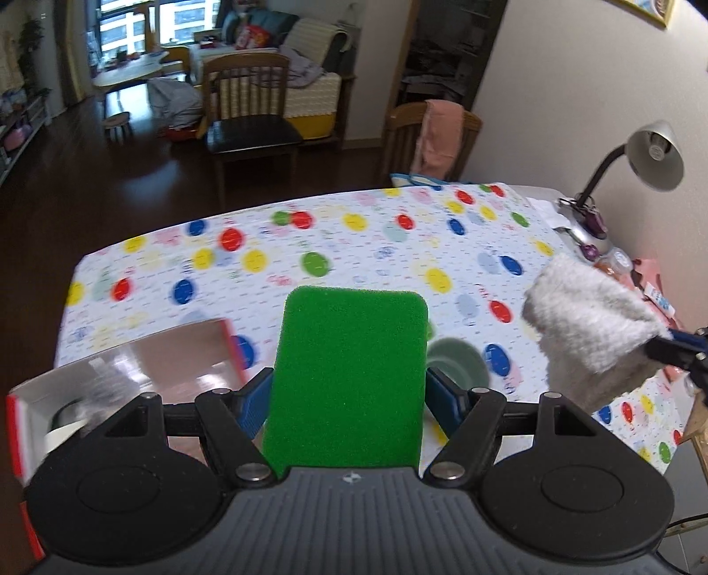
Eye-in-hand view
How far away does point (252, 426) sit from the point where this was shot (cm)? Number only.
10.5

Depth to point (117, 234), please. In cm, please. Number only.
141.0

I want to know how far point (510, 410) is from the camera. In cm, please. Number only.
8.7

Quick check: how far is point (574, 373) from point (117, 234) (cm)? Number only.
188.0

